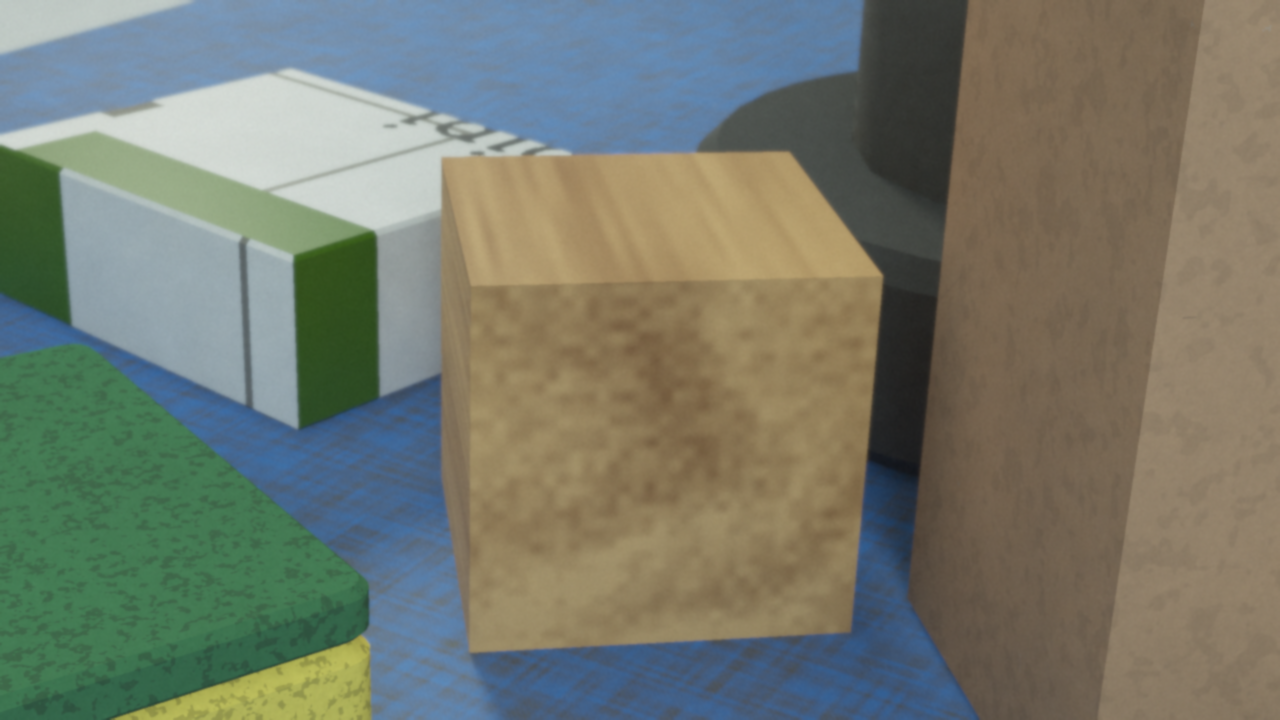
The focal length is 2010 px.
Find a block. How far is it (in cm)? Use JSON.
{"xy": [651, 398], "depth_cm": 24.5}
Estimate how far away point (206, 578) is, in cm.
19.5
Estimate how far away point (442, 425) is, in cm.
29.5
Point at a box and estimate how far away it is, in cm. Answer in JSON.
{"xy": [245, 236], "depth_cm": 30.8}
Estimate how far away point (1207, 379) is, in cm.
19.5
